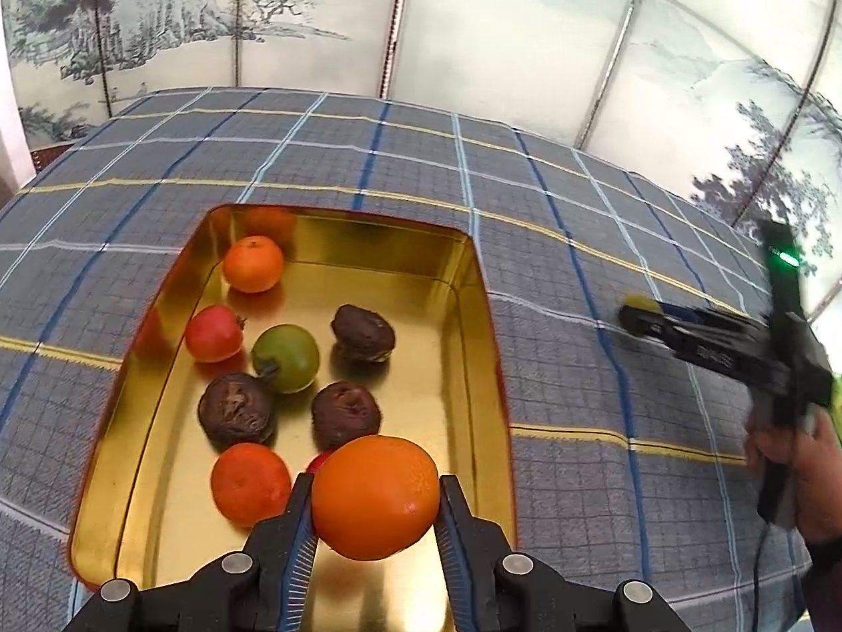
the green tomato at <285, 356> is the destination; in depth from the camera, the orange at <374, 497> goes farther
For the green tomato at <285, 356> versus the orange at <374, 497> in the camera frame, the vertical direction is up.
